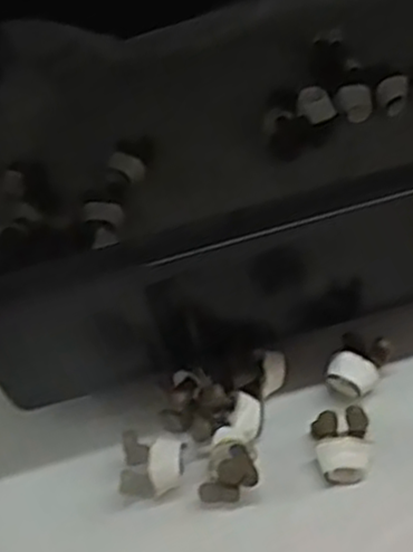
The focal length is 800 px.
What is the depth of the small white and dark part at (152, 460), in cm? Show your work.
Edge pixels: (134, 430), (134, 496)
True size ≈ 2.8 cm
Size in the image = 496 − 430 = 66 px
Distance = focal length × true size / size in the image = 800 × 2.8 / 66 = 33.9 cm
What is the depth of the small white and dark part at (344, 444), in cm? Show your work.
Edge pixels: (349, 405), (349, 484)
True size ≈ 3.4 cm
Size in the image = 484 − 405 = 79 px
Distance = focal length × true size / size in the image = 800 × 3.4 / 79 = 34.4 cm
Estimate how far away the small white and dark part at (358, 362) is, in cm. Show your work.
Edge pixels: (379, 336), (349, 400)
True size ≈ 3.2 cm
Size in the image = √((379 − 349)² + (400 − 336)²) = 71 px
Distance = focal length × true size / size in the image = 800 × 3.2 / 71 = 36.1 cm
